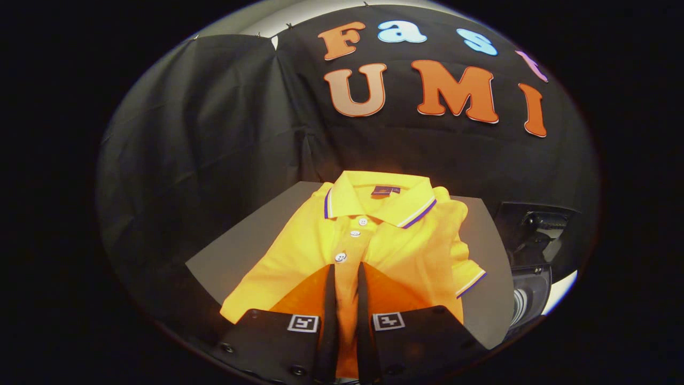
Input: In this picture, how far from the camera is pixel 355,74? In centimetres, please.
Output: 61.8 centimeters
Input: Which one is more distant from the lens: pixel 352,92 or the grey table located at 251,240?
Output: Pixel 352,92
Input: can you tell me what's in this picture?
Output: a fisheye view shows a two-fingered gripper over a yellow polo shirt on a grey surface, with colourful letters on a black backdrop behind it.
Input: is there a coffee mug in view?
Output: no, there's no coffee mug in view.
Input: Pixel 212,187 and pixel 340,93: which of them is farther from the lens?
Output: Pixel 340,93
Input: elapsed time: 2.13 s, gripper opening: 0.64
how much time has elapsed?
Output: 2.13 seconds have elapsed.
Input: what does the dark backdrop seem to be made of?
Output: it looks like it's made of fabric.
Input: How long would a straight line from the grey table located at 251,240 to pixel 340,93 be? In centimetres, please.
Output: 81.0 centimeters
